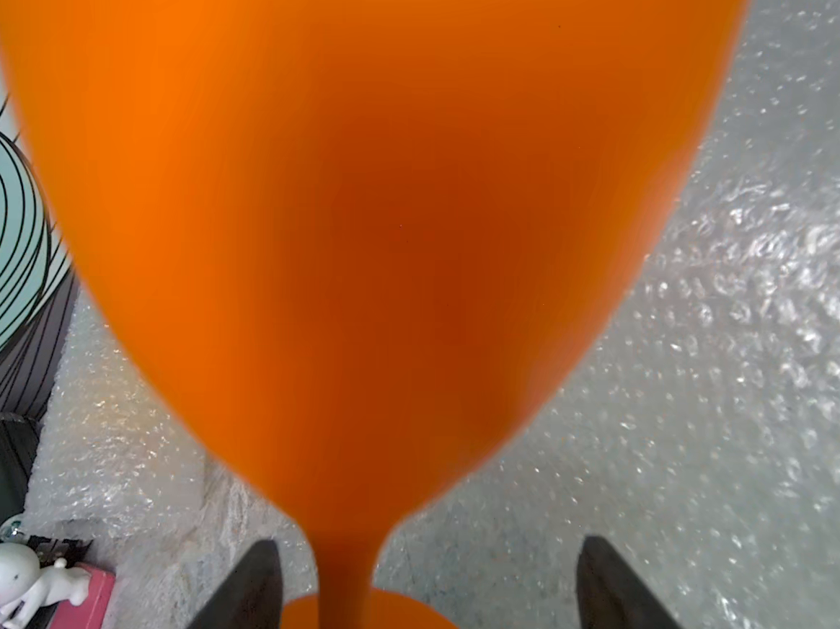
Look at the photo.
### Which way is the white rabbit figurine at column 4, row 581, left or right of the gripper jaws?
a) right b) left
b)

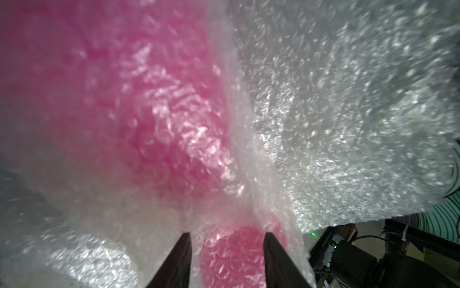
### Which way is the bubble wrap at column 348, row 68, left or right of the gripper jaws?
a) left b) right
b)

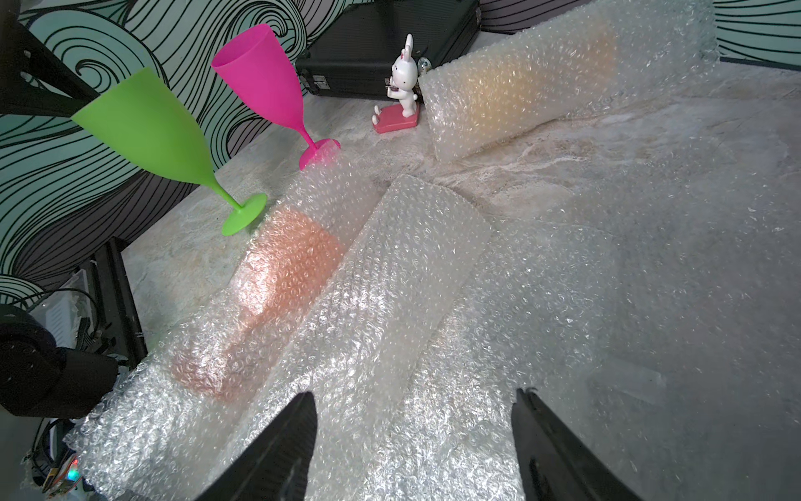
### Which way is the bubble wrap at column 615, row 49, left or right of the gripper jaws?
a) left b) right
b)

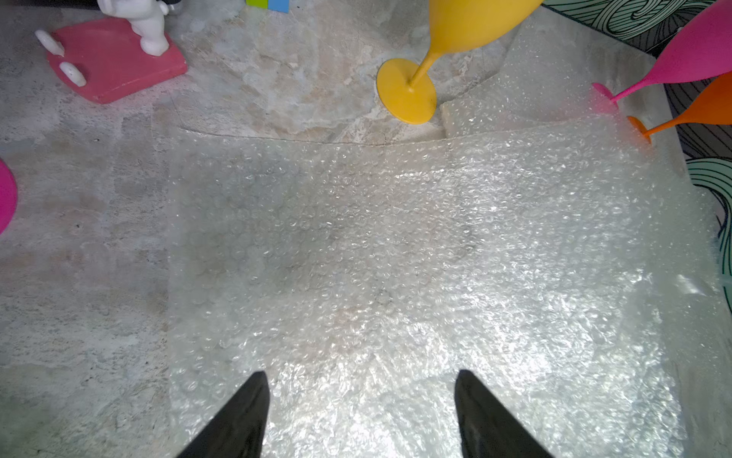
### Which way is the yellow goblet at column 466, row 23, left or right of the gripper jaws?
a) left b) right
b)

